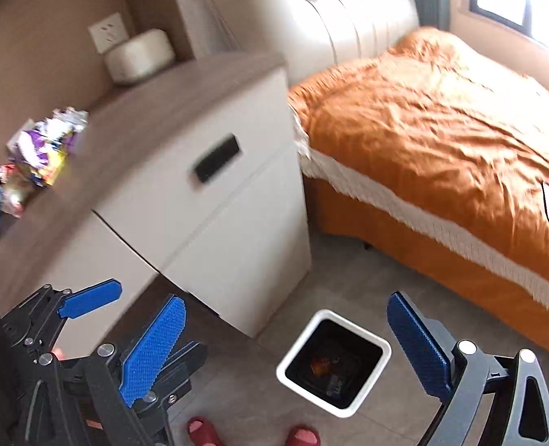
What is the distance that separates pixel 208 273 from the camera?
16.58 inches

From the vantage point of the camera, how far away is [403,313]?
0.089 m

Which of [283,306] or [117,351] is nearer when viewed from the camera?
[117,351]

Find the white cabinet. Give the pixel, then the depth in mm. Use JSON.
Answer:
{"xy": [222, 221], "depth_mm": 391}

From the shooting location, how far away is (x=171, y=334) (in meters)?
0.094

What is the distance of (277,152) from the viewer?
42.3cm

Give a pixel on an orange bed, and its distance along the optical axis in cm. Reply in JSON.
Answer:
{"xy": [471, 131], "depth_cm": 54.3}

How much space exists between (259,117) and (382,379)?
834 millimetres

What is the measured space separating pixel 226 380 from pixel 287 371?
0.368m

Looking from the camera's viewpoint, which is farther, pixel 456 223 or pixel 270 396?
pixel 270 396

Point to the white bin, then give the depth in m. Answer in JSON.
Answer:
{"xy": [334, 362], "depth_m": 0.693}

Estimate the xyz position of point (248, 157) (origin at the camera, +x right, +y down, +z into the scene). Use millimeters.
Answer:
(-40, -100, 372)

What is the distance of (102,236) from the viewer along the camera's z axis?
9.19 inches

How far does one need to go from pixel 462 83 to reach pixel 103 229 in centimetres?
126.4

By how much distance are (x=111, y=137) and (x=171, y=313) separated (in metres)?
0.261

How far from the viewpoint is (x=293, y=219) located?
585 mm

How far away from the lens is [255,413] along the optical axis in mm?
662

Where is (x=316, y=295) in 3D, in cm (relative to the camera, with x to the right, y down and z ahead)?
(15.5, 26.6, 89.1)

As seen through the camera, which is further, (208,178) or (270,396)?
(270,396)

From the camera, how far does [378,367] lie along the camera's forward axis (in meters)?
0.461
